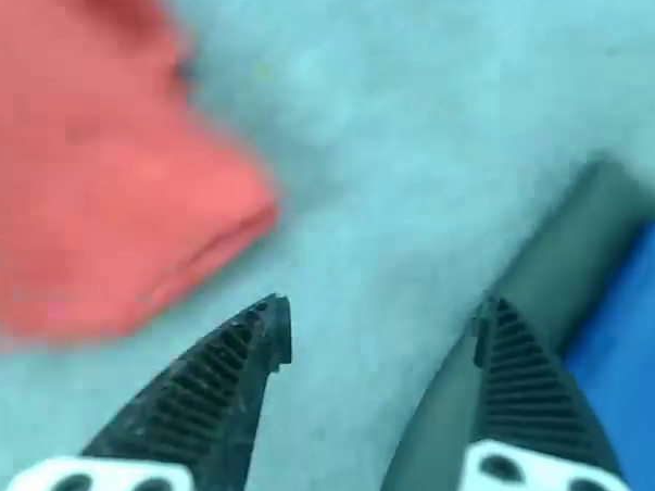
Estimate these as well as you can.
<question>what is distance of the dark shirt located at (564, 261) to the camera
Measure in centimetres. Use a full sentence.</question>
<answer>The z-distance from the camera to the dark shirt located at (564, 261) is 17.6 centimetres.</answer>
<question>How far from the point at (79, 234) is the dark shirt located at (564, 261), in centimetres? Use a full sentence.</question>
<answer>The actual distance between the dark shirt located at (564, 261) and the point at (79, 234) is close to 16.8 centimetres.</answer>
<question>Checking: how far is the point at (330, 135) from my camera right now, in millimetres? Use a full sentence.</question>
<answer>Relative to the camera, the point at (330, 135) sits at a depth of 167 millimetres.</answer>
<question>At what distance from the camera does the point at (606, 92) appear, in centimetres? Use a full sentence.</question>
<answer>In camera coordinates, the point at (606, 92) has a depth of 17.5 centimetres.</answer>
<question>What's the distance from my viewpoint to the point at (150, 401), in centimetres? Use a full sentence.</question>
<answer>Measured from the camera, the point at (150, 401) is 9.1 centimetres away.</answer>
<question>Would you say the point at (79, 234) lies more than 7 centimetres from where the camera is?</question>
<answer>yes</answer>
